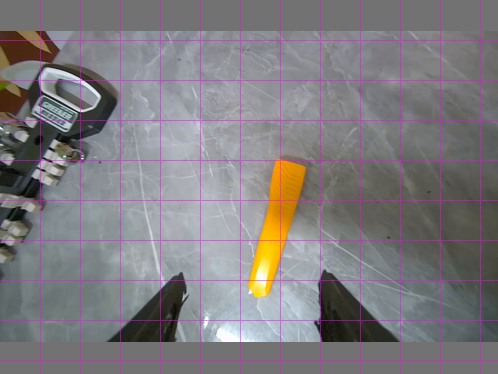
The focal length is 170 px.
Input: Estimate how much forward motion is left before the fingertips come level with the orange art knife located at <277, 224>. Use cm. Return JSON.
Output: {"estimate_cm": 8.7}
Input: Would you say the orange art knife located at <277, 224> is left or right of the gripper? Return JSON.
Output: {"estimate": "right"}
